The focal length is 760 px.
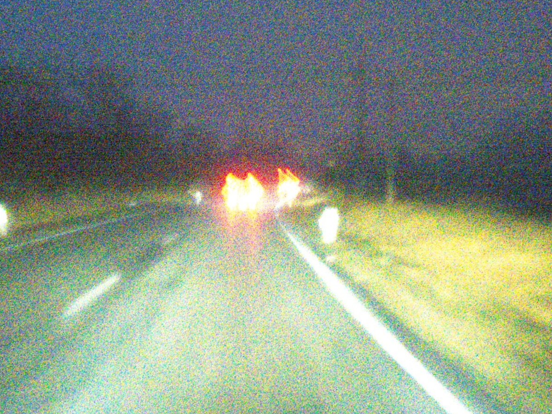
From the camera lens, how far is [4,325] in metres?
8.25

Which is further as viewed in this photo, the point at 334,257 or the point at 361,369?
the point at 334,257

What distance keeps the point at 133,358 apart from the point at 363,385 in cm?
212

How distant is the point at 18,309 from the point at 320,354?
4.23 m

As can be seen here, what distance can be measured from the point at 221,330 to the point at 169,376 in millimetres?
1837

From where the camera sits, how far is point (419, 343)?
781cm

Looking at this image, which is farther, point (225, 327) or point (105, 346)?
point (225, 327)

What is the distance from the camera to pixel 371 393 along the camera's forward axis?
601 centimetres

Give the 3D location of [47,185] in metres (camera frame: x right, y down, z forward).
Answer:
(-12.50, -1.12, 41.04)

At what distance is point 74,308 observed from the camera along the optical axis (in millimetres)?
9597

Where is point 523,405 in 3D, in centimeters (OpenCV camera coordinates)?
(181, 138, 565)

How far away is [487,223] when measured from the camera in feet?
59.2

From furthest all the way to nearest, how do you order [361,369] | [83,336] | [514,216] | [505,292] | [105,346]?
[514,216], [505,292], [83,336], [105,346], [361,369]

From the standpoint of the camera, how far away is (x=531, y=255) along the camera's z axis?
42.5 feet

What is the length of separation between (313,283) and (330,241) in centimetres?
945

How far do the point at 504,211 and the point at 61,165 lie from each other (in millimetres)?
27524

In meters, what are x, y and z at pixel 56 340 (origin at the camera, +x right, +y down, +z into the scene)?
(-2.26, 1.31, 7.74)

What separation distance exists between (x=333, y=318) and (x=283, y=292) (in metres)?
2.29

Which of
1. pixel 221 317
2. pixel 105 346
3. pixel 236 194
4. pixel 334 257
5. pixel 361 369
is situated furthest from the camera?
pixel 236 194

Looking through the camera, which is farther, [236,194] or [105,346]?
[236,194]

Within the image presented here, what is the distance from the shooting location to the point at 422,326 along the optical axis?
8.63 m

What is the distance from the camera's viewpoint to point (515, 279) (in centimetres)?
1214

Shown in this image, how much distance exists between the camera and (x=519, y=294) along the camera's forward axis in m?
11.1
